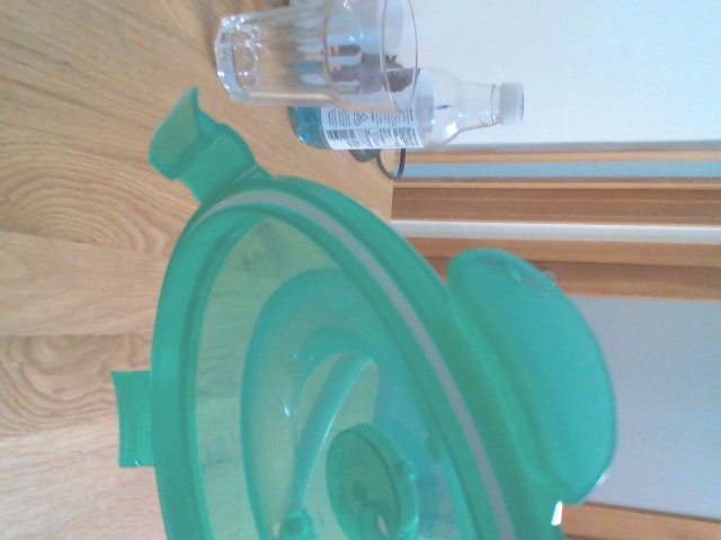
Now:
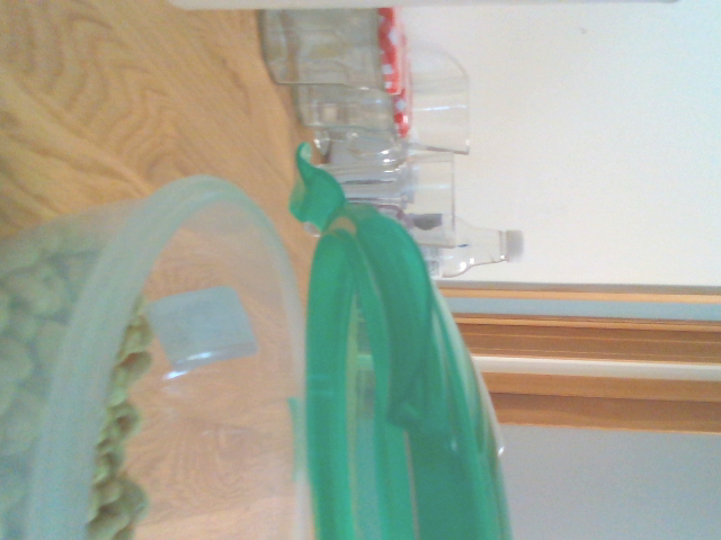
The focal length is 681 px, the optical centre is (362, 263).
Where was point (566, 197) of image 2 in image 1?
[621, 38]
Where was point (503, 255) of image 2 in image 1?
[494, 116]
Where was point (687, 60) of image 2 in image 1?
out of view
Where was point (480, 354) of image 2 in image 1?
[560, 222]
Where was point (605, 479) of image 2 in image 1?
[697, 355]
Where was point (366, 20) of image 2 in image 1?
out of view
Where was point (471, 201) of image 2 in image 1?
[506, 51]
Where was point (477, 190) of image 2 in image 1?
[511, 36]
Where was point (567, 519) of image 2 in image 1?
[649, 393]
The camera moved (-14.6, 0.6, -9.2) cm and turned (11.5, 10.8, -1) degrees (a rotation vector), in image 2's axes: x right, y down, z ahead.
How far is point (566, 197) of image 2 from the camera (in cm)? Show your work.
Match in image 1: (621, 38)
Lens distortion: small
Corrected for the turn = (621, 38) rotated by (-11.5, -10.8, 1) degrees = (477, 193)
Disparity in x = 477 - 566 = -89 px
Pixels from centre = 477 - 362 = 115 px
Depth = (focal length · move right - pixels from centre · move ahead) / disparity = (681 · (-14.6) - 115 · (-9.2)) / (-89) = (-9942.6 - (-1058)) / (-89) = -8884.6 / (-89) = 99.8 cm
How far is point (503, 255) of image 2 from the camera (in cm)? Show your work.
Match in image 1: (494, 116)
Lens distortion: small
Corrected for the turn = (494, 116) rotated by (-11.5, -10.8, 1) degrees = (363, 258)
Disparity in x = 363 - 503 = -140 px
Pixels from centre = 363 - 362 = 1 px
Depth = (focal length · move right - pixels from centre · move ahead) / disparity = (681 · (-14.6) - 1 · (-9.2)) / (-140) = (-9942.6 - (-9.2)) / (-140) = -9933.4 / (-140) = 71.0 cm
